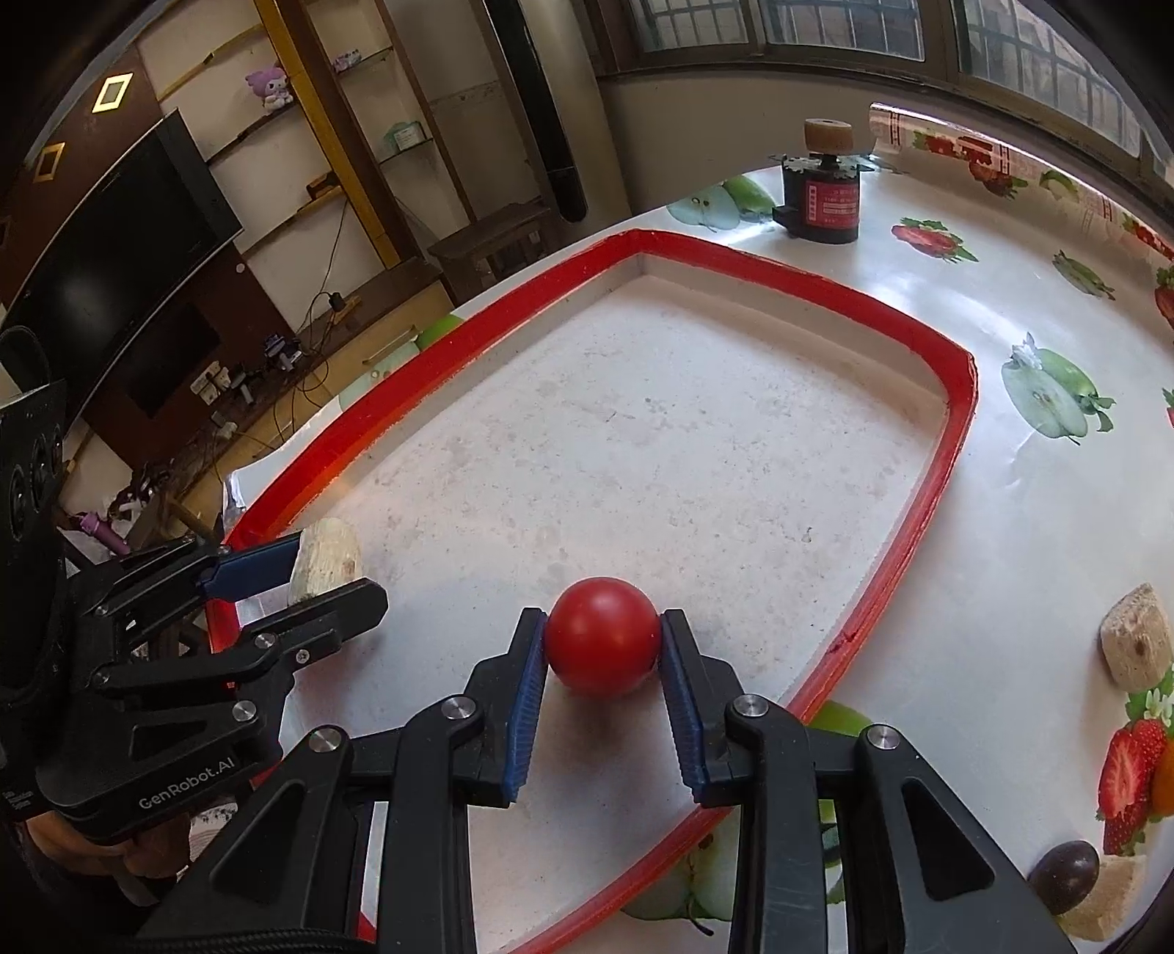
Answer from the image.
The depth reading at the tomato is 4.0 inches.
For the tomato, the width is 1.1 inches.
